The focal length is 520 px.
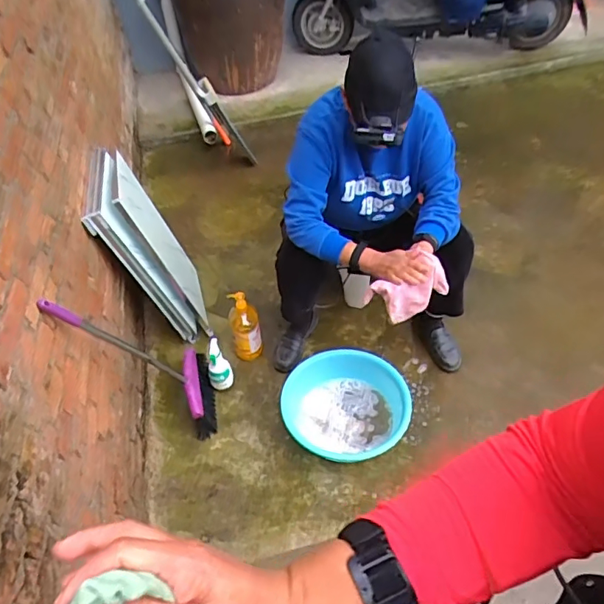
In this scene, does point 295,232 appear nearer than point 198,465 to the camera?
Yes

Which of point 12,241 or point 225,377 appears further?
point 225,377

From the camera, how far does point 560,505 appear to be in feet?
1.10

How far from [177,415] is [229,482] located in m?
0.30

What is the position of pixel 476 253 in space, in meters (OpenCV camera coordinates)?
(0.694, -0.194, 2.073)

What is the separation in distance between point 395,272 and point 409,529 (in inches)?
36.46

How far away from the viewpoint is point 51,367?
3.219 ft

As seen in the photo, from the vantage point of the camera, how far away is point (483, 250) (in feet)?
6.94

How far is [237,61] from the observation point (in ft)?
6.69

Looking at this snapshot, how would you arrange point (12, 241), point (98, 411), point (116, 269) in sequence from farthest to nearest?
point (116, 269) > point (98, 411) > point (12, 241)

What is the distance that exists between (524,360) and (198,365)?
1.08 m

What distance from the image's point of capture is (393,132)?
41.37 inches

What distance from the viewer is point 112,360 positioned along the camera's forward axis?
135.9cm

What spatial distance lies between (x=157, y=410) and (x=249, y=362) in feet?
1.08

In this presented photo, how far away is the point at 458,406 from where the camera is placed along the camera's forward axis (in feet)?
5.42

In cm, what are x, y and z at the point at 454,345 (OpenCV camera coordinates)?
(52.2, 15.0, 178.5)

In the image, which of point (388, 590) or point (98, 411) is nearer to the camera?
point (388, 590)

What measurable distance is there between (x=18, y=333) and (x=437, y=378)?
4.216 ft

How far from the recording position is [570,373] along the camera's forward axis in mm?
1712

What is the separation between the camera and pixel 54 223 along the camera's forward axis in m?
1.12

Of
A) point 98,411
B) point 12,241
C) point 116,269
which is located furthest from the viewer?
point 116,269

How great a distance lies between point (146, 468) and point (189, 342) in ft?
1.50

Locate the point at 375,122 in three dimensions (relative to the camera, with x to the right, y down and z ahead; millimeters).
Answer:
(146, -356, 1039)
